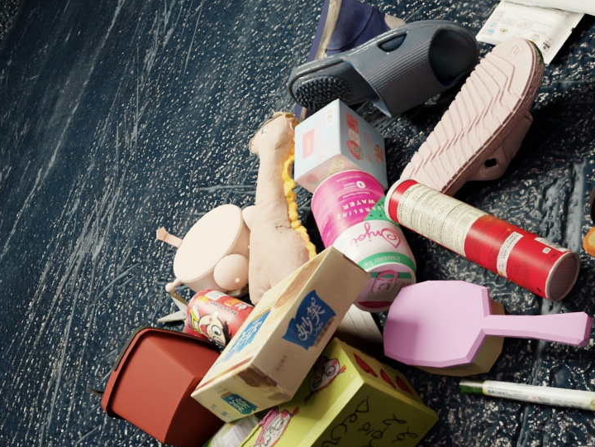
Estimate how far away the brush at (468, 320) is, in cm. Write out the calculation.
Opposite edges: (383, 327), (590, 317)
True span across the view ≈ 19.9 cm
Apparent span = √((590 - 383)² + (327 - 317)²) = 207 px
Focal length ≈ 760 px
Depth = focal length · true span / apparent span = 760 · 19.9 / 207 = 73.1 cm
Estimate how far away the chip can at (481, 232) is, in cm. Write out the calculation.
Opposite edges: (388, 189), (574, 283)
True span across the view ≈ 20.9 cm
Apparent span = √((574 - 388)² + (283 - 189)²) = 208 px
Depth = focal length · true span / apparent span = 760 · 20.9 / 208 = 76.4 cm
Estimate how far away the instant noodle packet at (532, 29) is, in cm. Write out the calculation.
Opposite edges: (476, 36), (583, 14)
True span across the view ≈ 12.9 cm
Apparent span = √((583 - 476)² + (36 - 14)²) = 109 px
Depth = focal length · true span / apparent span = 760 · 12.9 / 109 = 89.9 cm
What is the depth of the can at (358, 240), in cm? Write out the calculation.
Opposite edges: (333, 174), (392, 302)
True span across the view ≈ 16.1 cm
Apparent span = √((392 - 333)² + (302 - 174)²) = 141 px
Depth = focal length · true span / apparent span = 760 · 16.1 / 141 = 86.8 cm
